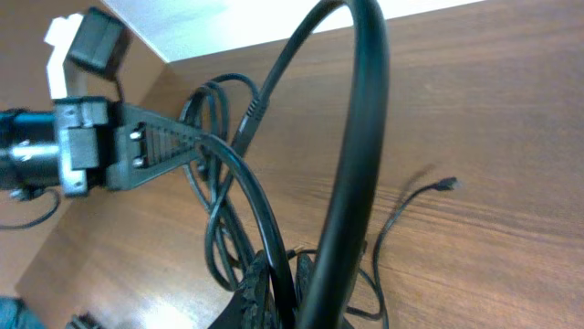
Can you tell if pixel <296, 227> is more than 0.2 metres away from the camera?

Yes.

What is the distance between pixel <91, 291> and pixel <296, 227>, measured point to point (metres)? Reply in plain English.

About 0.481 metres.

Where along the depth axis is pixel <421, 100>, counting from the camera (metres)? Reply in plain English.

It's about 0.468 metres away.

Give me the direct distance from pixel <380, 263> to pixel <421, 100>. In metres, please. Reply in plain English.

My estimate is 0.262 metres.

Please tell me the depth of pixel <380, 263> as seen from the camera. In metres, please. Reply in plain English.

Around 0.372 metres.

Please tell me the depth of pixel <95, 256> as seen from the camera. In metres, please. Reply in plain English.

I'd say 0.668 metres.

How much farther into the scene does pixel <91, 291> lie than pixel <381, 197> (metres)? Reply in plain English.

0.198 metres, approximately.

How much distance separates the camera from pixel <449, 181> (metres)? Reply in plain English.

Approximately 0.382 metres.

